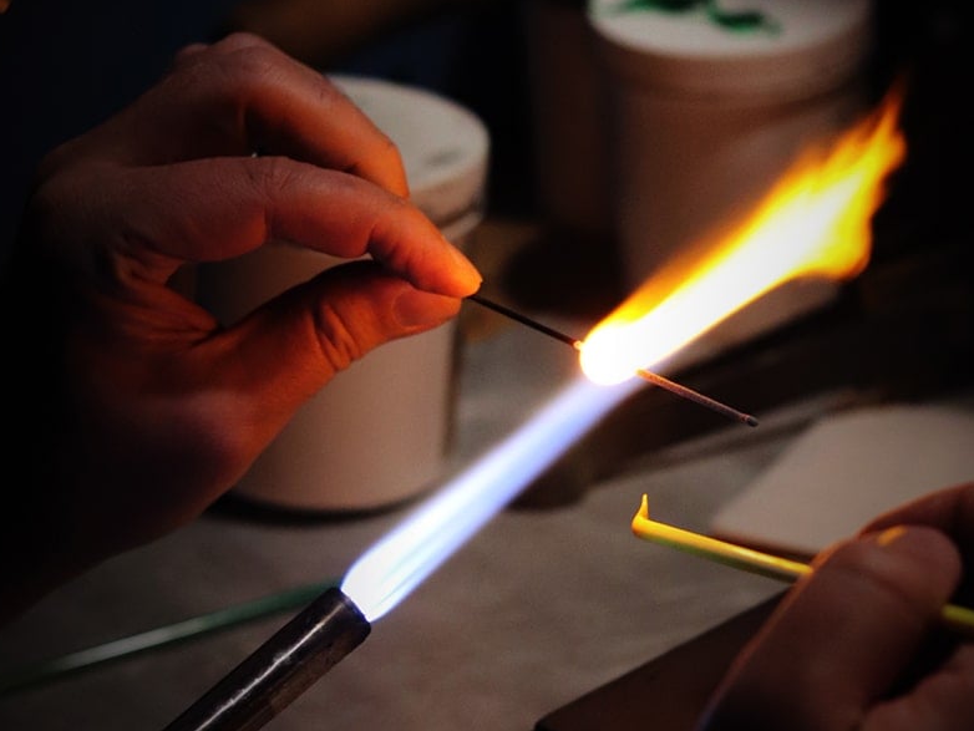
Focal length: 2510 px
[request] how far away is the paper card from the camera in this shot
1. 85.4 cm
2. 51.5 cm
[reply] 1
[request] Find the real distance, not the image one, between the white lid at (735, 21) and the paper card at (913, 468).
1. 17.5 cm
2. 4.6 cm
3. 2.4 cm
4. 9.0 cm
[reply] 1
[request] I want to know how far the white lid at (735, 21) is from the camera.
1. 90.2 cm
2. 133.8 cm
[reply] 1
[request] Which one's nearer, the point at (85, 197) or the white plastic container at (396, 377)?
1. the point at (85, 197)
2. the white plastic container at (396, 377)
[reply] 1
